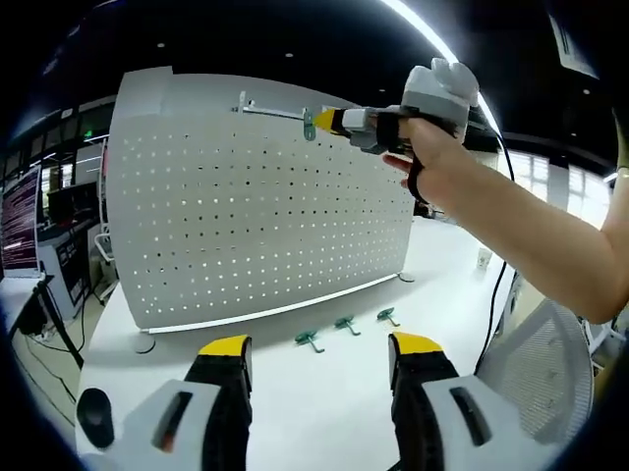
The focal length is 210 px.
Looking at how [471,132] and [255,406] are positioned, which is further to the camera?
[471,132]

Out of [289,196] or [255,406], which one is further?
[289,196]

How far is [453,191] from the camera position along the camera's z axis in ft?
0.447

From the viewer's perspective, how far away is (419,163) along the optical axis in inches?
6.47

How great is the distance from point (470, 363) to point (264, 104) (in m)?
3.241

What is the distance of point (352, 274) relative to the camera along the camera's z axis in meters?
0.494

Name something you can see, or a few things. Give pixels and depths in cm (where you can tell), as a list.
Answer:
- mesh-backed chair [536,358]
- white perforated pegboard [259,210]: 33.0 cm
- white table [314,392]: 22.6 cm
- green-based hook [309,123]: 24.6 cm

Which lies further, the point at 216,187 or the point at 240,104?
the point at 240,104

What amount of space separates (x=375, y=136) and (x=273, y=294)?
1.074 ft

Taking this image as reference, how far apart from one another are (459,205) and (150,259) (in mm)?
396

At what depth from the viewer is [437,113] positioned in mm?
134

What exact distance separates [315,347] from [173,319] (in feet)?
0.855

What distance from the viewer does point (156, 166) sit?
8.60 inches

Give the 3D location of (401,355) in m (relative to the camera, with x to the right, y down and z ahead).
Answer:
(0.039, 0.054, 0.081)

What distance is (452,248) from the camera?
0.944m

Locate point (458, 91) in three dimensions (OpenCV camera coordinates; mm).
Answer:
(127, -135, 119)

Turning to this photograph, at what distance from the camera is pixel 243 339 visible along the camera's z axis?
0.317 ft

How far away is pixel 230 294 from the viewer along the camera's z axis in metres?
0.340
